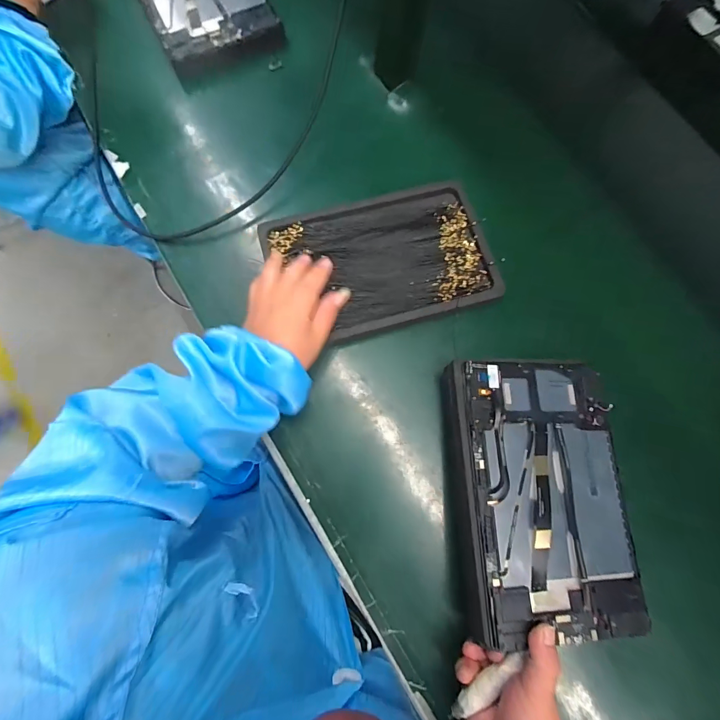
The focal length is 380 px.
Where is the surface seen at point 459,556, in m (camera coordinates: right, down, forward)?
(0.092, 0.182, 0.352)

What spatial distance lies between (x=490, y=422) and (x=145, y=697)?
302 mm

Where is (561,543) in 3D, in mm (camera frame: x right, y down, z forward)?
(179, 164, 339)

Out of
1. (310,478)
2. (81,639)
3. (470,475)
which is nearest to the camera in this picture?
(81,639)

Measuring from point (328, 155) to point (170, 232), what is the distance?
220 mm

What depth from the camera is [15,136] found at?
0.491 m

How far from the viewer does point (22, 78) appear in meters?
0.467

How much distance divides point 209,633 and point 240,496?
0.328 m

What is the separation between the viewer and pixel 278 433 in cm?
39.5

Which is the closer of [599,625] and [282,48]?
[599,625]

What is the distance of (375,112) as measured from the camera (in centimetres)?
49.0

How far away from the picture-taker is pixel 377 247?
1.424 feet

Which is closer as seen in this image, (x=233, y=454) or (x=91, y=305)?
(x=233, y=454)

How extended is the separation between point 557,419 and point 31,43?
744mm

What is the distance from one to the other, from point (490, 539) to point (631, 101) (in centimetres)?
70.6

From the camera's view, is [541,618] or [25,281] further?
[25,281]

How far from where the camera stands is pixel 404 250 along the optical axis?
0.432m

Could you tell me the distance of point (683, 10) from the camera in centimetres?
53.5

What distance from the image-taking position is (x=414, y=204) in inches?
17.79

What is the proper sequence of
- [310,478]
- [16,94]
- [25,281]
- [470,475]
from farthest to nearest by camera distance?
1. [25,281]
2. [16,94]
3. [310,478]
4. [470,475]

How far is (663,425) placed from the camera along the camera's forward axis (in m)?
0.461

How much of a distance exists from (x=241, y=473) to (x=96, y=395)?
264 mm

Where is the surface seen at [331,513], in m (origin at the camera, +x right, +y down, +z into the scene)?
(-0.029, 0.154, 0.382)
